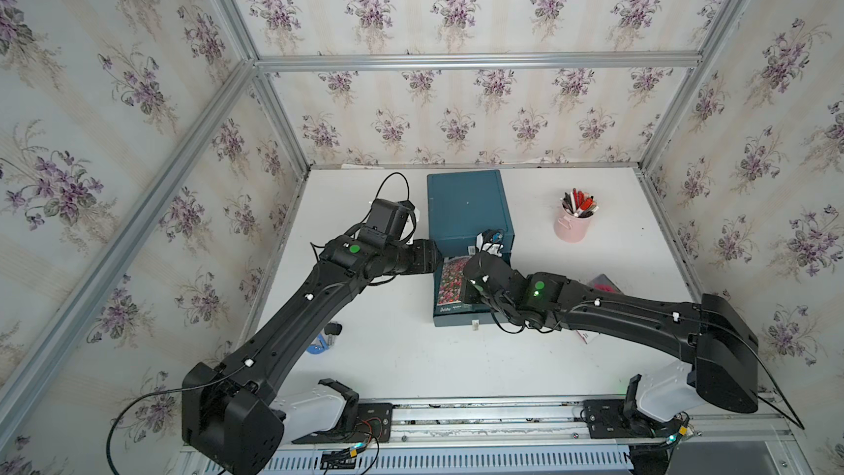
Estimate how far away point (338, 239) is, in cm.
55.4
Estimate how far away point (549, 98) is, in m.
1.086
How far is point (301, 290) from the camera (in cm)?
48.4
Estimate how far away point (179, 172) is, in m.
0.679
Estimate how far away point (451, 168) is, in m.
1.239
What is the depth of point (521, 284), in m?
0.602
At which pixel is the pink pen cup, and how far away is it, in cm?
(570, 228), 97.3 cm
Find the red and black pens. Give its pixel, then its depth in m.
(574, 202), 1.001 m
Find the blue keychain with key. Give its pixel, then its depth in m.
(332, 330), 0.843 m
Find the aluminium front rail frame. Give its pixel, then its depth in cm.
(491, 436), 73.6 cm
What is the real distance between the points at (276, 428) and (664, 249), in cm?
101.4
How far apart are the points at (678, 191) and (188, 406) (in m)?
1.232
